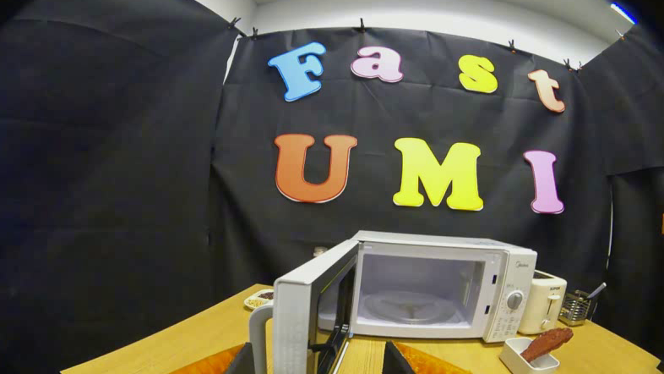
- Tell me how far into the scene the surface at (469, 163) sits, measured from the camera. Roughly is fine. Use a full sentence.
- The z-distance from the camera to the surface at (469, 163) is 0.92m.
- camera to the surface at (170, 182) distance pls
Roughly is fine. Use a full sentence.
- The range from the camera to the surface at (170, 182) is 0.78m.
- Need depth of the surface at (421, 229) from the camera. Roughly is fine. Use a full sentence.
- The z-distance from the camera to the surface at (421, 229) is 0.89m.
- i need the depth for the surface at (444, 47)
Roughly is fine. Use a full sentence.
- The estimated depth of the surface at (444, 47) from the camera is 1.02m.
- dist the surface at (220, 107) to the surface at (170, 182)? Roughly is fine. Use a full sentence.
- Between the surface at (220, 107) and the surface at (170, 182), the distance is 0.43m.
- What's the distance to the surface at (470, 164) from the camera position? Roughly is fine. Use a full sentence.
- In camera coordinates, the surface at (470, 164) has a depth of 0.91m.
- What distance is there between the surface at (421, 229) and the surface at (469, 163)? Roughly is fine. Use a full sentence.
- The 3D distance between the surface at (421, 229) and the surface at (469, 163) comes to 0.34m.
